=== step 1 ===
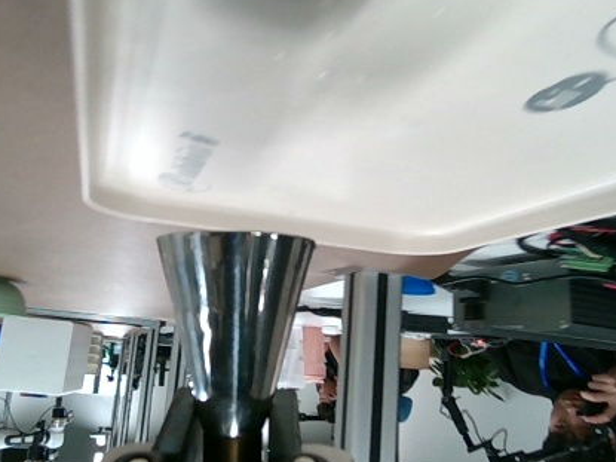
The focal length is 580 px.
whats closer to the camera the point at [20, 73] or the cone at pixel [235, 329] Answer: The cone at pixel [235, 329]
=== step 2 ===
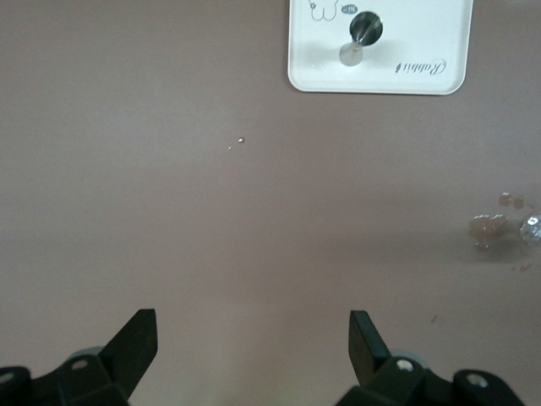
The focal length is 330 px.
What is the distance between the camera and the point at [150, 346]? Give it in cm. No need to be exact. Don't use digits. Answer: Fifteen centimetres
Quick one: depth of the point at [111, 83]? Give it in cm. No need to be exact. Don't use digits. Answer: Fifty-nine centimetres
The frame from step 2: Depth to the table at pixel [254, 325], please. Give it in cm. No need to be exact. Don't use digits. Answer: Sixty-five centimetres
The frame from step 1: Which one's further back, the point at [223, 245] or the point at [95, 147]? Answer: The point at [95, 147]
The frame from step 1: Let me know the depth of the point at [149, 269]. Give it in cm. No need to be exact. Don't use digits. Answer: Sixty-three centimetres
